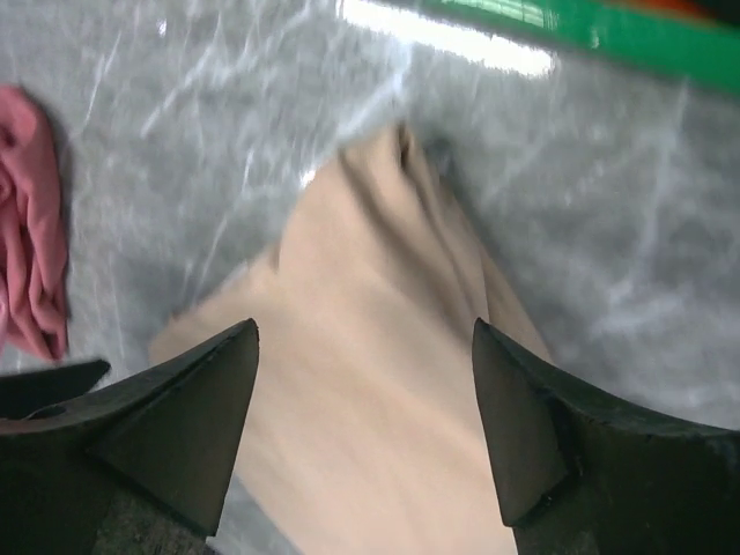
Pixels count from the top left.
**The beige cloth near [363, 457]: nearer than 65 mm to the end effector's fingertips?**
No

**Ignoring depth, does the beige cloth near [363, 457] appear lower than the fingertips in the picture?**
Yes

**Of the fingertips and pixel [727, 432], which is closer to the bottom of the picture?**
Pixel [727, 432]

